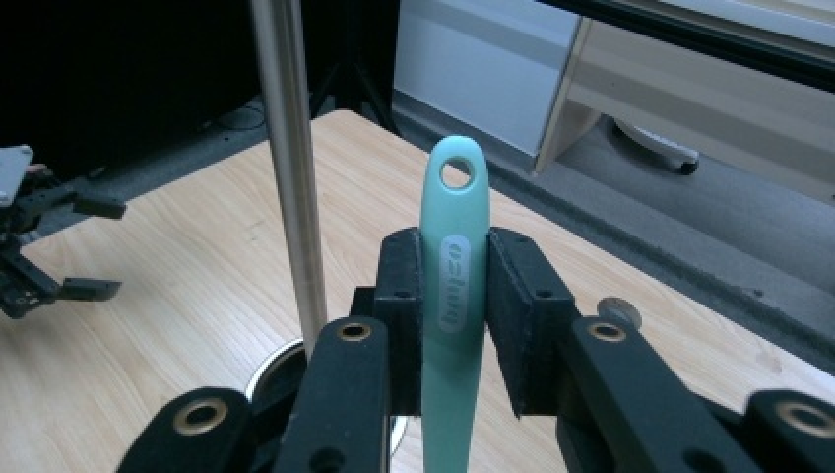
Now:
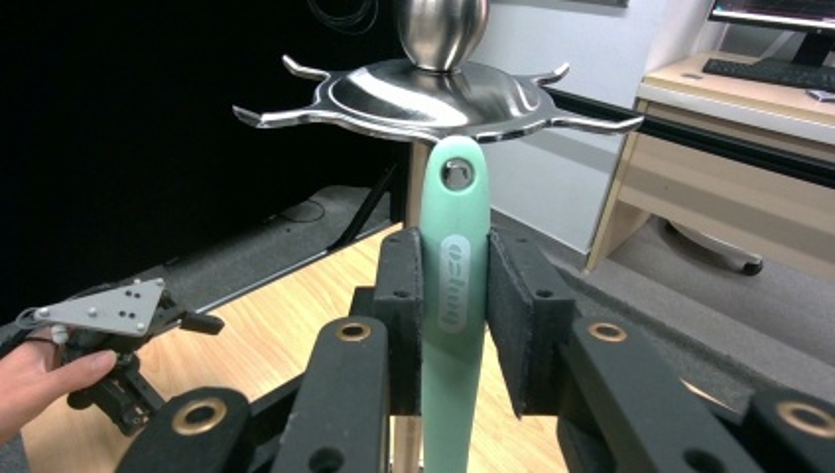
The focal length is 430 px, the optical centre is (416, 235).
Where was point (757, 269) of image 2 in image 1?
[692, 168]
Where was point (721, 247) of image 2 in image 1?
[663, 147]
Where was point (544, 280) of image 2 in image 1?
on the gripper
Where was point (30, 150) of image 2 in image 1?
out of view
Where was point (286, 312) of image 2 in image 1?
[208, 202]
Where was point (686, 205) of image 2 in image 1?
[631, 102]
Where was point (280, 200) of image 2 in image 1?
[213, 104]
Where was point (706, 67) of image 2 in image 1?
out of view
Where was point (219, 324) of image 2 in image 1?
[121, 206]
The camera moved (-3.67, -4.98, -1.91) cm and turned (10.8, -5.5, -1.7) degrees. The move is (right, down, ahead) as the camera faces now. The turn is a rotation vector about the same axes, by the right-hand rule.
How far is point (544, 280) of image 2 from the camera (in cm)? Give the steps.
Same point in image 1: it moves with the camera, so can't triangulate
Depth by eye ≈ 7.9 cm
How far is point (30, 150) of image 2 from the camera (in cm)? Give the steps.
Same point in image 1: out of view, so can't triangulate
Depth by eye ≈ 110.8 cm
